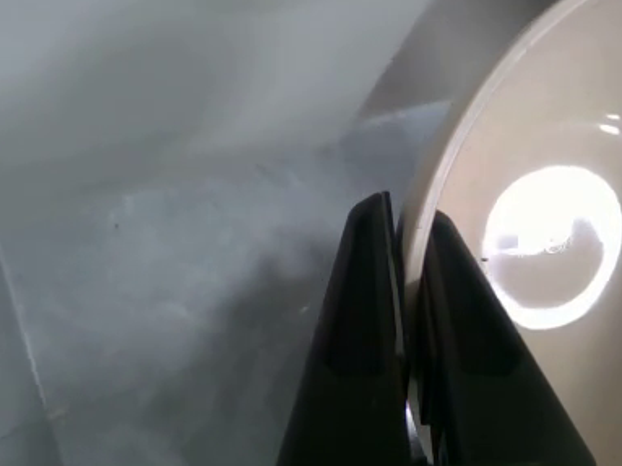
Guess how far the point at (172, 223) is from the lens. In centimetres, please. No need to be exact.
73 centimeters
Guess how far the point at (280, 403) is from the lens. In centimetres, please. No need to be exact.
74 centimeters
Guess how far the point at (312, 132) is from the lens. In centimetres, please. No need to be exact.
59 centimeters
